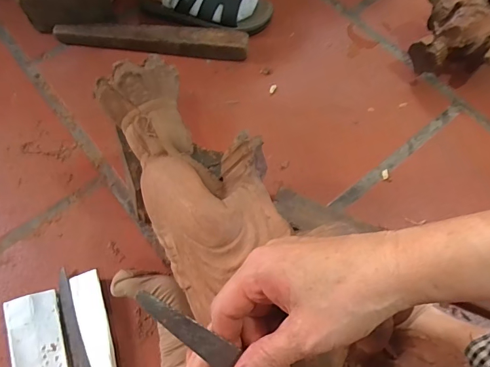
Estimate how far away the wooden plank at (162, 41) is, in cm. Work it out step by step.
Opposite edges: (52, 33), (247, 46)
Actual size ≈ 33.4 cm
Size in the image = √((247 − 52)² + (46 − 33)²) = 195 px
Focal length ≈ 390 px
Depth = focal length × actual size / size in the image = 390 × 33.4 / 195 = 66.8 cm
